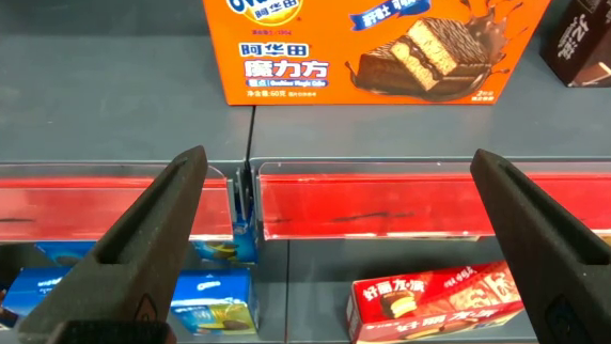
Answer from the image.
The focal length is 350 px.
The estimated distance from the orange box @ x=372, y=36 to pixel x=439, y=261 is 481 mm.
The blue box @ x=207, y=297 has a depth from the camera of 433 mm.
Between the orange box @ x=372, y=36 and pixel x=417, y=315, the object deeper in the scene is pixel x=417, y=315.
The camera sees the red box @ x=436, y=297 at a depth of 446 mm.
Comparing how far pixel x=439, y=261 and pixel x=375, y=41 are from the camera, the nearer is pixel x=375, y=41.
